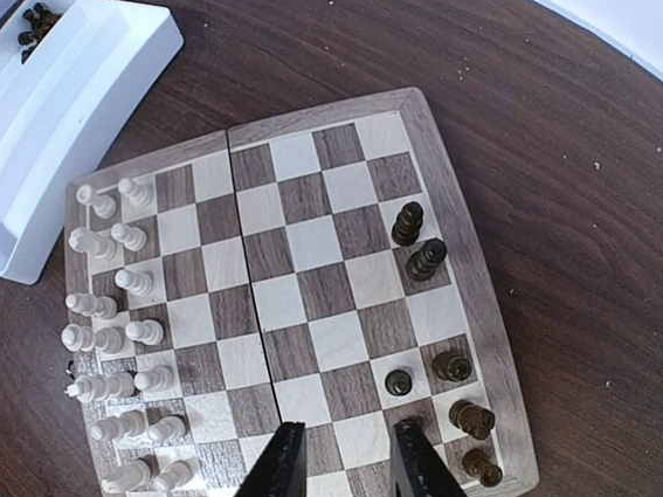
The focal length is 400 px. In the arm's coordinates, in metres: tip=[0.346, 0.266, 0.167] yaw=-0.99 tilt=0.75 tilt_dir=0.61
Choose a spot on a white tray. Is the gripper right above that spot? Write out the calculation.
White tray: pixel (43, 118)
Spot straight below the gripper: (354, 398)
Gap right in the image: about -0.283 m
Gap up in the image: about 0.219 m
Image right, in the arm's axes = (cos(yaw), sin(yaw)) = (cos(-0.99), sin(-0.99)) = (0.549, -0.836)
Image up, in the arm's axes = (-sin(yaw), cos(yaw)) = (0.836, 0.549)
Move = gap right * image right + gap up * image up = -0.283 * (0.549, -0.836) + 0.219 * (0.836, 0.549) = (0.028, 0.357) m
Goal = tip + move = (0.346, 0.266) + (0.028, 0.357) = (0.374, 0.623) m
Length of the move = sqrt(0.028^2 + 0.357^2) = 0.358 m
Lined up (within 0.02 m)? 0.358 >= 0.02, so no
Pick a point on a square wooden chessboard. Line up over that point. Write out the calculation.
Square wooden chessboard: pixel (287, 305)
Spot straight below the gripper: (354, 398)
Gap right in the image: about -0.039 m
Gap up in the image: about 0.055 m
Image right, in the arm's axes = (cos(yaw), sin(yaw)) = (cos(-0.99), sin(-0.99)) = (0.549, -0.836)
Image up, in the arm's axes = (-sin(yaw), cos(yaw)) = (0.836, 0.549)
Move = gap right * image right + gap up * image up = -0.039 * (0.549, -0.836) + 0.055 * (0.836, 0.549) = (0.025, 0.063) m
Goal = tip + move = (0.346, 0.266) + (0.025, 0.063) = (0.371, 0.329) m
Length of the move = sqrt(0.025^2 + 0.063^2) = 0.068 m
Lined up before moving (within 0.02 m)? 0.068 >= 0.02, so no
